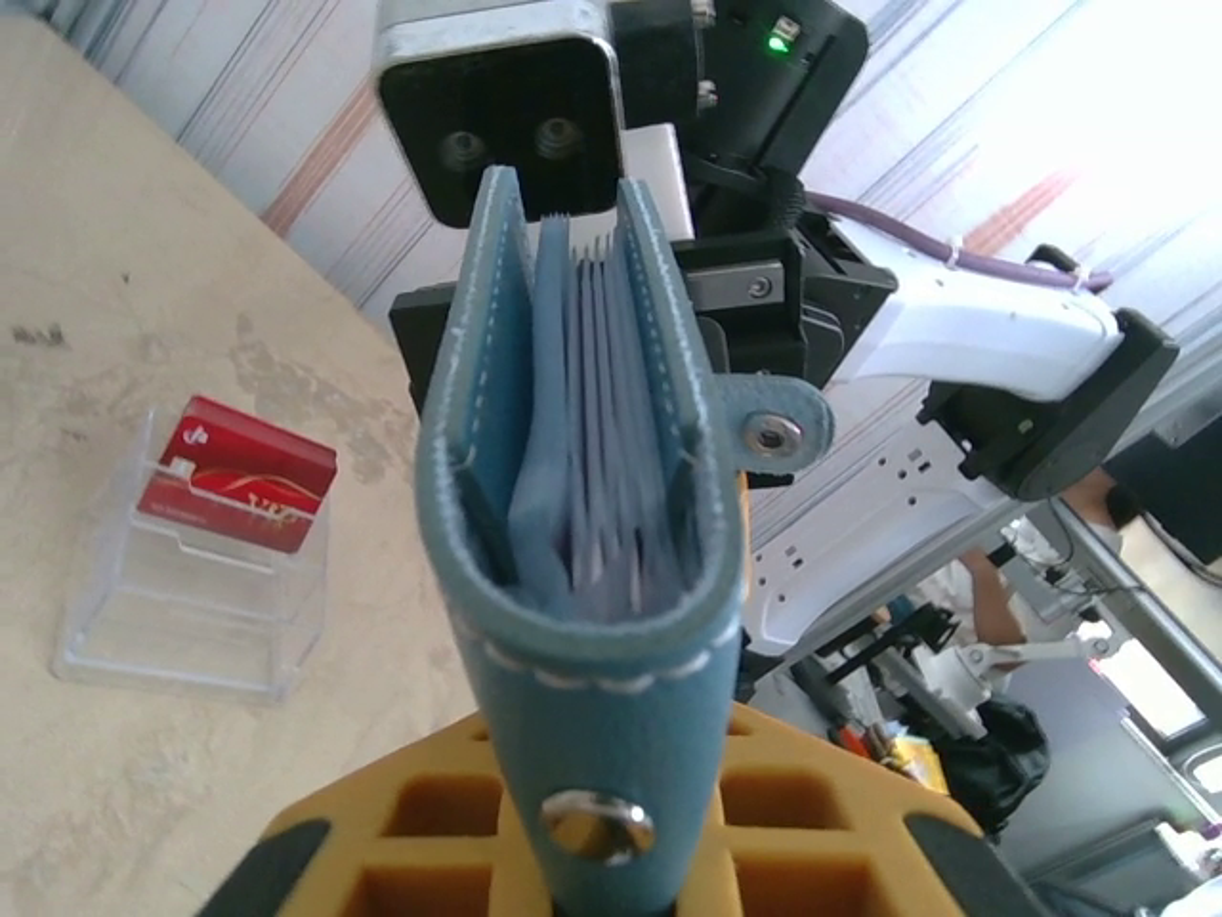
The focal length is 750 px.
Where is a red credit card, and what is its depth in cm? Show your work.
Position in the image: (243, 478)
Opposite edges: (164, 450), (316, 511)
Apparent span = sqrt((316 - 164)^2 + (511 - 450)^2) = 164 px
Real span ≈ 8.5 cm
Depth = focal length * real span / apparent span = 750 * 8.5 / 164 = 38.9 cm
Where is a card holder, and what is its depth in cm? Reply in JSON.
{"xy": [579, 459], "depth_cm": 6.3}
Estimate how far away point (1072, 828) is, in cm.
288.9
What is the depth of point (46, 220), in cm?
49.5
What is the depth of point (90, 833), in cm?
29.3
